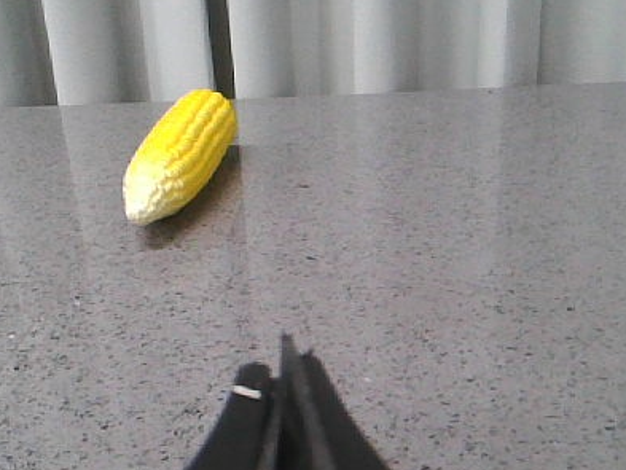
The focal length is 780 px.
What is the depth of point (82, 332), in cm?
34.3
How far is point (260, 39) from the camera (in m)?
0.731
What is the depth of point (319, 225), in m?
0.439
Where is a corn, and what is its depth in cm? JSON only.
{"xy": [180, 153], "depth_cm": 45.4}
